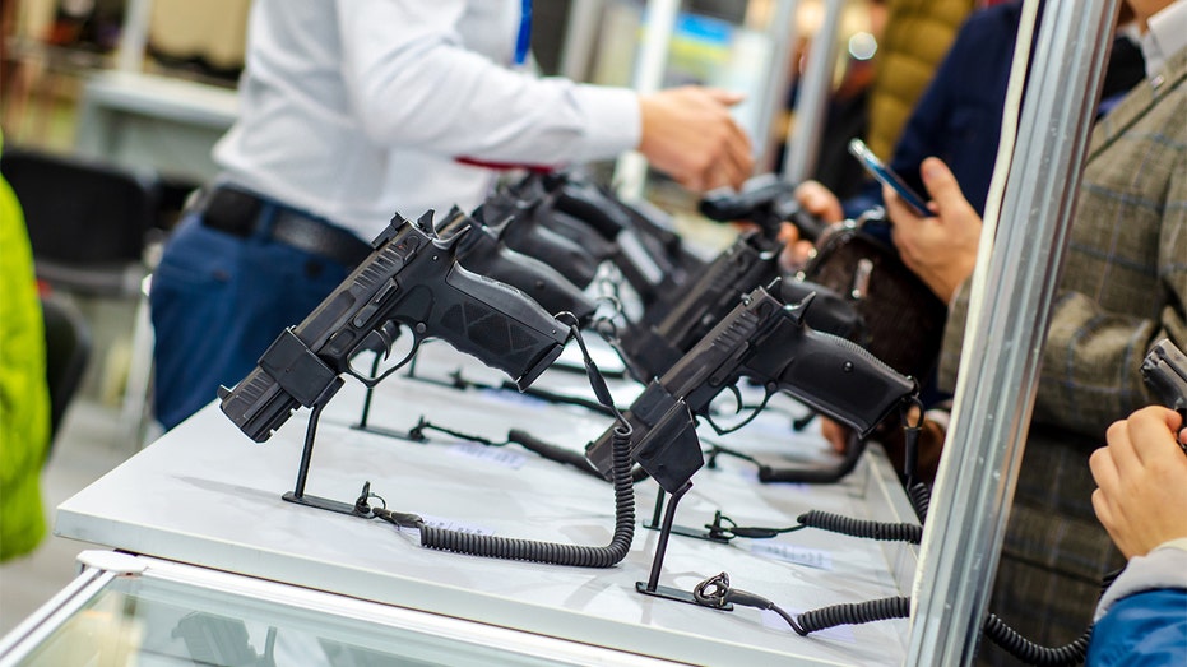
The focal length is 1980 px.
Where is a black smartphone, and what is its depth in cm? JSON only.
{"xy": [888, 176], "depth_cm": 167.0}
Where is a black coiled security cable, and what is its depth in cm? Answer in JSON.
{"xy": [551, 547], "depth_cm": 128.9}
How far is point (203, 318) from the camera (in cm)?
186.7
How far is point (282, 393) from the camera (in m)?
1.331
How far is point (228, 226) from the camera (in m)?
1.850
